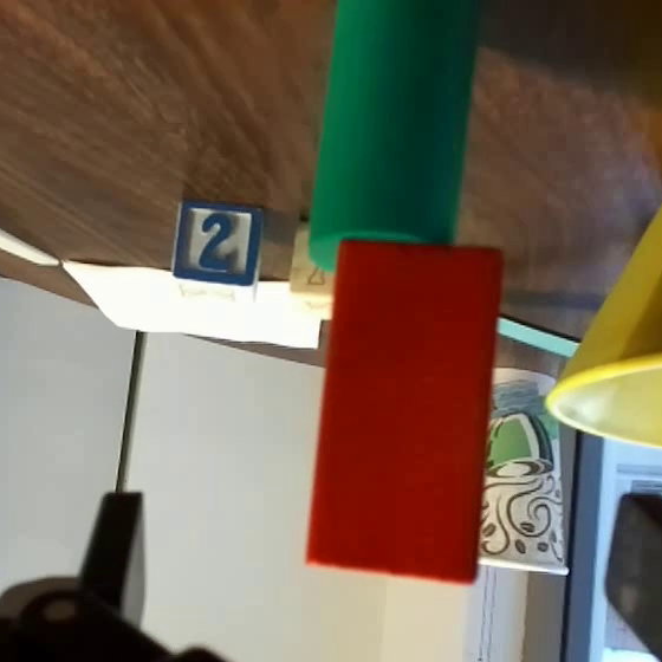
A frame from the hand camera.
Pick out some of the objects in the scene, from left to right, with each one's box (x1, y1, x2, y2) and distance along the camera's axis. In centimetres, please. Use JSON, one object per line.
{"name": "blue number block", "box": [171, 202, 264, 287], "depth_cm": 30.9}
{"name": "red rectangular block", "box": [307, 240, 502, 583], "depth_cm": 15.0}
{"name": "green cylinder", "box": [310, 0, 479, 270], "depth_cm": 15.9}
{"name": "white patterned paper cup", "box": [479, 368, 567, 573], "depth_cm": 48.9}

